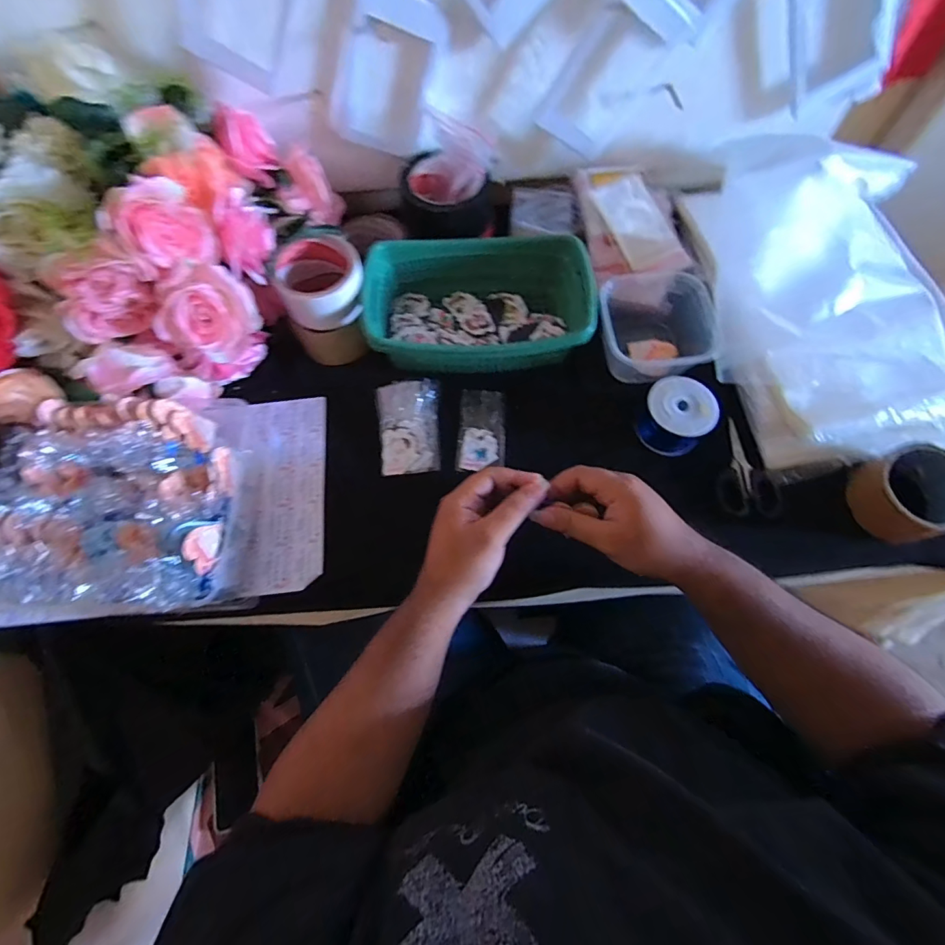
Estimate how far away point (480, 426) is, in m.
0.512
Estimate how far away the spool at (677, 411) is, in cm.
48.9
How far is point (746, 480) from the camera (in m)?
0.480
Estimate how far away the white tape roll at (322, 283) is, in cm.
49.9
